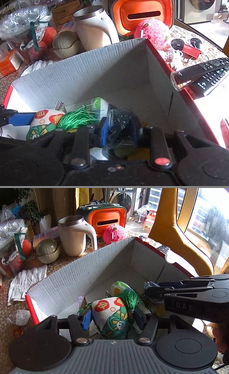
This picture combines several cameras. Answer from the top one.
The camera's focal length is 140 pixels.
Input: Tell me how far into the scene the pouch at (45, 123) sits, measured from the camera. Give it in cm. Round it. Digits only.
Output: 16
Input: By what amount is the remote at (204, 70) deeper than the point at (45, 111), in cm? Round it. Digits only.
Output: 8
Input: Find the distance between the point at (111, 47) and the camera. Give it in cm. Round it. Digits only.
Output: 23
